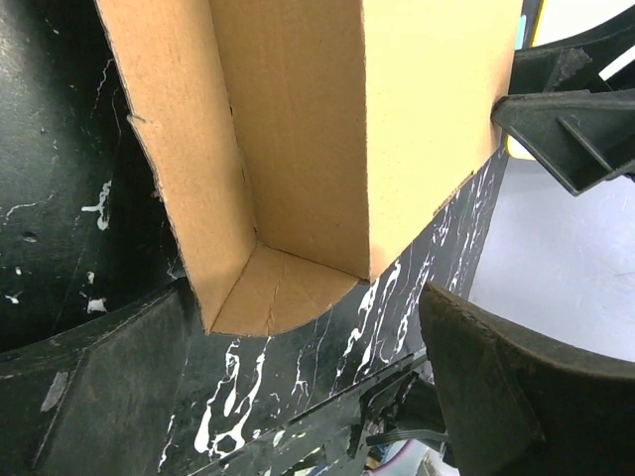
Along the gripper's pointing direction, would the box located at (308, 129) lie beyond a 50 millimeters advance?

No

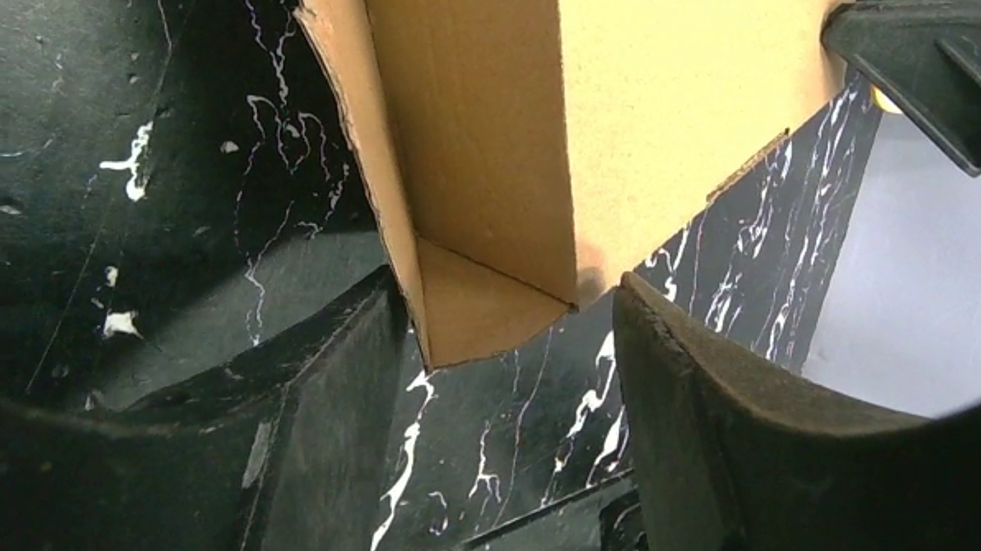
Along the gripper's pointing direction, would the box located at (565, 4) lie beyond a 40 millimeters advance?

No

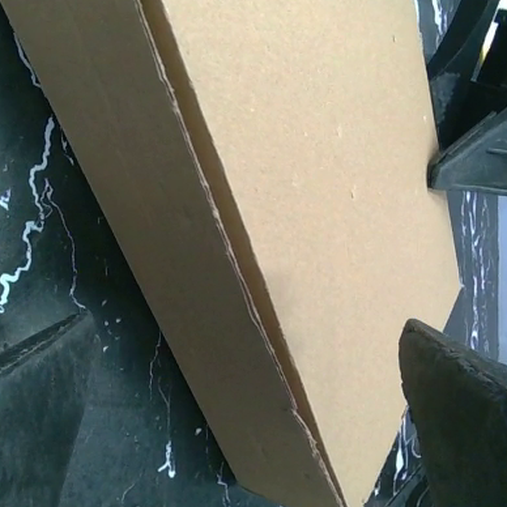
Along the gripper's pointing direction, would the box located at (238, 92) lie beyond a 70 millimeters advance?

No

